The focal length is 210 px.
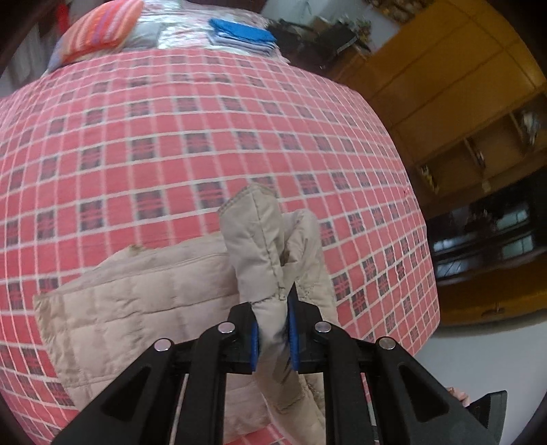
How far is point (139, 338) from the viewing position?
16.3 centimetres

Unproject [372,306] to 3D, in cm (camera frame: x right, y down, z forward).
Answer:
(20.0, 14.7, 37.3)

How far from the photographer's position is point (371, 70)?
1256 mm

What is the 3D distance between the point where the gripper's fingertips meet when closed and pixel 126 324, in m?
0.17

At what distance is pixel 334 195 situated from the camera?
0.40 metres

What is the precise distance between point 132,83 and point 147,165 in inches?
8.69

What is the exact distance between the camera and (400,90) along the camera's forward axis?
1.12m

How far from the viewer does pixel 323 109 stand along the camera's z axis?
48.3cm

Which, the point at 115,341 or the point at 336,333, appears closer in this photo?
the point at 336,333

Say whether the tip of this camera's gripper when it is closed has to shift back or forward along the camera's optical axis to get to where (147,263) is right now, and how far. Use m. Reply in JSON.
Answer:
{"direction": "forward", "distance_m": 0.064}

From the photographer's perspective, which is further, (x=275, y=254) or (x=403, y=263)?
(x=403, y=263)

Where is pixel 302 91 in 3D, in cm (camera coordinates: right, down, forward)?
(7.9, -38.0, 47.0)

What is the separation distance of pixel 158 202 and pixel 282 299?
228 mm

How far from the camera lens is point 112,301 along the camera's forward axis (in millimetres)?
164

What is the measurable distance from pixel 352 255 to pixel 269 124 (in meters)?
0.30

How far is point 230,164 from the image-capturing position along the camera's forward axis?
314 mm

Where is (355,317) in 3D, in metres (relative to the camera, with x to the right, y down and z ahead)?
(0.150, 0.154, 0.342)

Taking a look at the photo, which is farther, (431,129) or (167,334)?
(431,129)

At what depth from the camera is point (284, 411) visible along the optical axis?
0.10 metres

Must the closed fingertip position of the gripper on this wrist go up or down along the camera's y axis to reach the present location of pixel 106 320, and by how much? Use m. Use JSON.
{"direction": "down", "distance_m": 0.056}

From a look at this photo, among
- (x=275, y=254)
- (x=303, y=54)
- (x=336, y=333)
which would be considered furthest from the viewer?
(x=303, y=54)

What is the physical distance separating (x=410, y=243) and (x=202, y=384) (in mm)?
609

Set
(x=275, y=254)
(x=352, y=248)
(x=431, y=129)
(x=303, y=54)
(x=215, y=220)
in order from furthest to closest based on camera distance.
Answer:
(x=303, y=54)
(x=431, y=129)
(x=352, y=248)
(x=215, y=220)
(x=275, y=254)

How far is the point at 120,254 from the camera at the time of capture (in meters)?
0.19

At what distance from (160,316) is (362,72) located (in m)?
2.10

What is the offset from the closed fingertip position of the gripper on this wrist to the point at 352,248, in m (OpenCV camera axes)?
(0.152, -0.007, 0.252)

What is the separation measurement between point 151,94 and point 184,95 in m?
0.07
